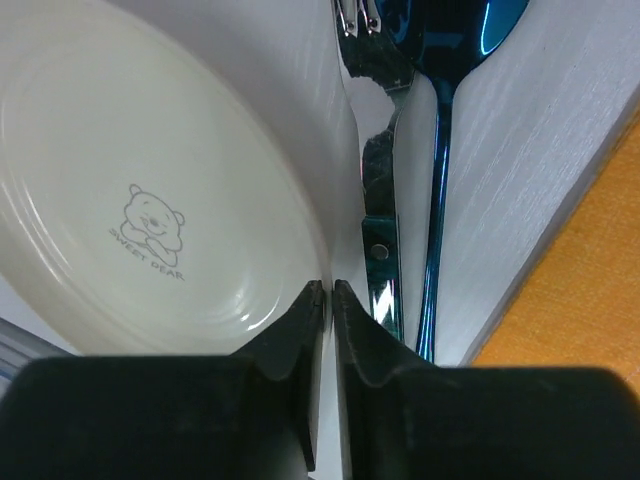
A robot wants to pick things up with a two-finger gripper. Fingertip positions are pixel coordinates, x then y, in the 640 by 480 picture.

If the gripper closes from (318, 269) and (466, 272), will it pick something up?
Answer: Yes

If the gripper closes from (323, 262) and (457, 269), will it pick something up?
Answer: Yes

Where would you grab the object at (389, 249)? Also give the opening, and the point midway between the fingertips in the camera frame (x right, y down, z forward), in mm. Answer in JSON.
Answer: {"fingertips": [[342, 258], [433, 265]], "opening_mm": 35, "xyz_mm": [23, 8, 148]}

